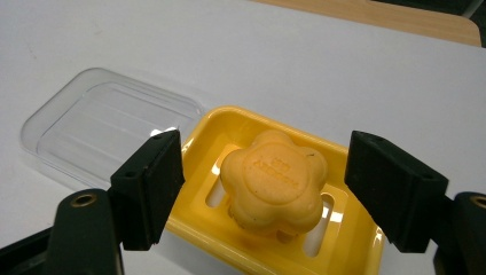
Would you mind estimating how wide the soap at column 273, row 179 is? My estimate is 6 cm.
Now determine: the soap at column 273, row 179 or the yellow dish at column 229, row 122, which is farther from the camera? My answer is the yellow dish.
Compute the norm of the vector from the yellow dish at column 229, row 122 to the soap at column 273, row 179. I get 6 cm.
